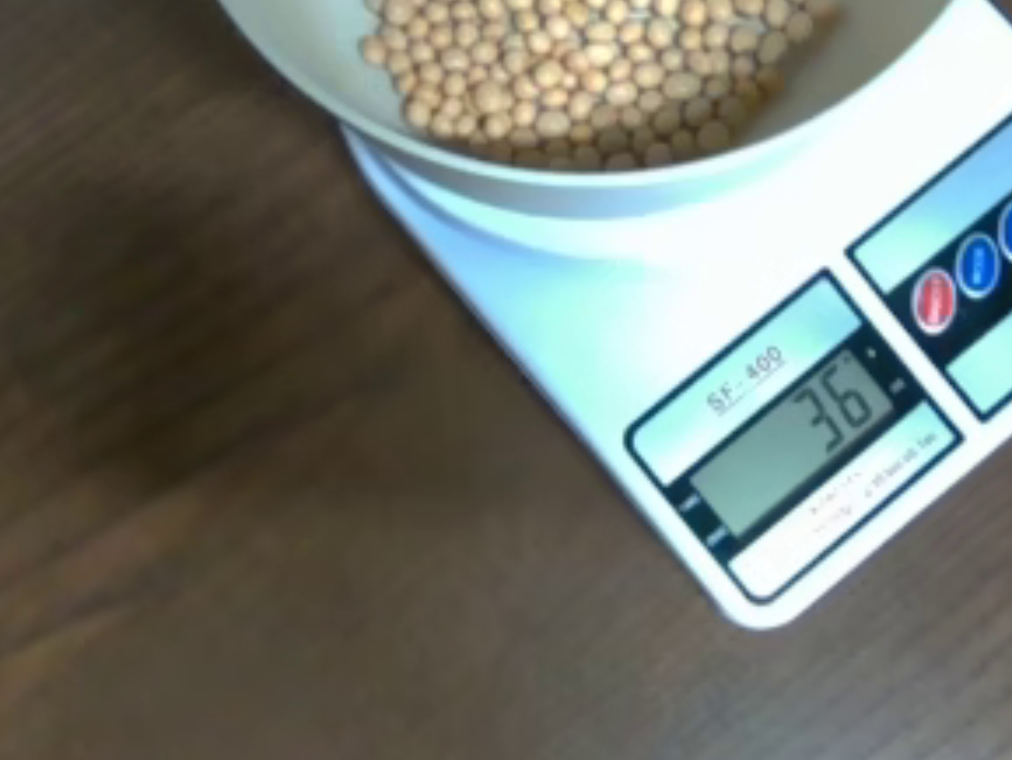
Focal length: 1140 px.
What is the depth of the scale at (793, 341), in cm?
29.5
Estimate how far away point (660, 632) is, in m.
0.296
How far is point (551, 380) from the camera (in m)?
0.286
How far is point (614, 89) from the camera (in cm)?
27.2
